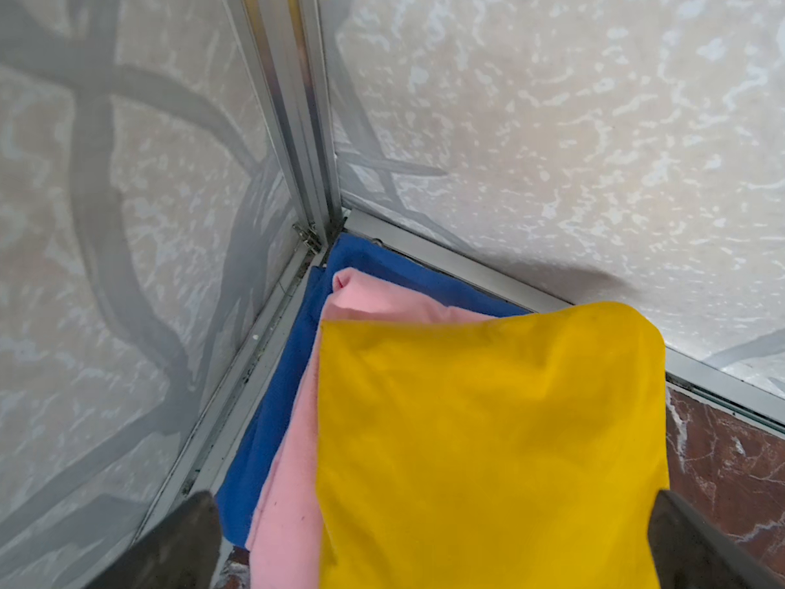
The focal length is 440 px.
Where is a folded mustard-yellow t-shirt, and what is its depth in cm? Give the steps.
Pixel: (487, 473)
Endpoints: (317, 480), (667, 480)
Size in the image = 667 − 317 = 350 px
Actual size ≈ 23.1 cm
Depth = focal length × actual size ÷ size in the image = 440 × 23.1 ÷ 350 = 29.0 cm
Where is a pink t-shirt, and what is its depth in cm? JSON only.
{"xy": [286, 522], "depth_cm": 26.4}
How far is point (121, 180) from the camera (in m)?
0.201
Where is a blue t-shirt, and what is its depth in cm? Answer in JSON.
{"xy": [272, 420], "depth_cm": 28.7}
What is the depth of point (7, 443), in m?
0.196
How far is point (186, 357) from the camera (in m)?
0.316
